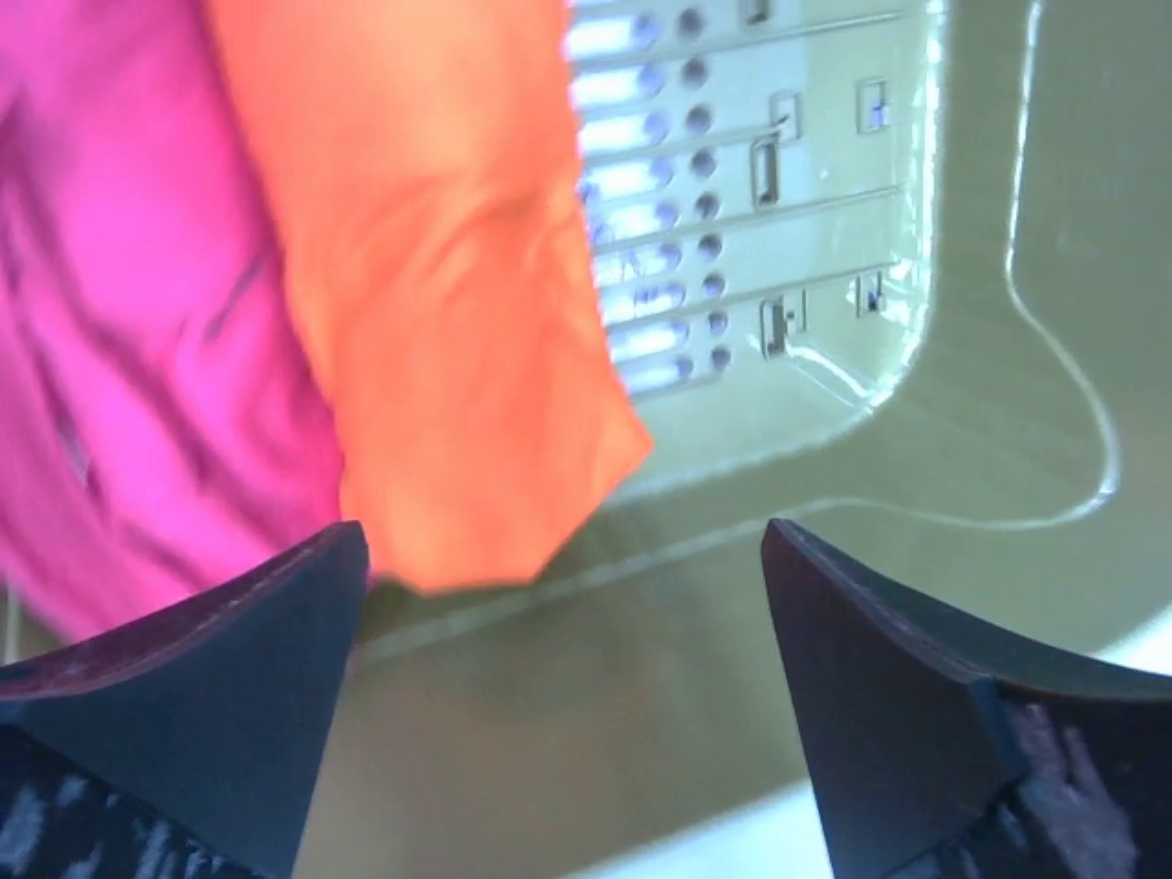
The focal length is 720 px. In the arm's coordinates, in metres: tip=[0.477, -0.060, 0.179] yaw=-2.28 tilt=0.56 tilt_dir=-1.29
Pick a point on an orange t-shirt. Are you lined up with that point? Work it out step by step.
Orange t-shirt: at (409, 127)
Spot straight below the gripper: (483, 406)
Gap right in the picture ≈ -0.014 m
Gap up in the picture ≈ 0.079 m
Picture right, in the arm's axes = (cos(yaw), sin(yaw)) = (cos(-2.28), sin(-2.28)) = (-0.651, -0.759)
Picture up, in the arm's axes = (-sin(yaw), cos(yaw)) = (0.759, -0.651)
Move = gap right × picture right + gap up × picture up = -0.014 × (-0.651, -0.759) + 0.079 × (0.759, -0.651) = (0.069, -0.041) m
Goal = tip + move = (0.477, -0.060) + (0.069, -0.041) = (0.546, -0.101) m
Distance to move = √(0.069² + (-0.041)²) = 0.080 m
Lined up (within 0.02 m)? 0.080 ≥ 0.02, so no
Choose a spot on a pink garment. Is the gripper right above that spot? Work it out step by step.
Pink garment: at (169, 449)
Spot straight below the gripper: (483, 406)
Gap right in the picture ≈ -0.087 m
Gap up in the picture ≈ -0.001 m
Picture right, in the arm's axes = (cos(yaw), sin(yaw)) = (cos(-2.28), sin(-2.28)) = (-0.651, -0.759)
Picture up, in the arm's axes = (-sin(yaw), cos(yaw)) = (0.759, -0.651)
Move = gap right × picture right + gap up × picture up = -0.087 × (-0.651, -0.759) + (-0.001) × (0.759, -0.651) = (0.056, 0.067) m
Goal = tip + move = (0.477, -0.060) + (0.056, 0.067) = (0.533, 0.007) m
Distance to move = √(0.056² + 0.067²) = 0.087 m
Lined up (within 0.02 m)? 0.087 ≥ 0.02, so no
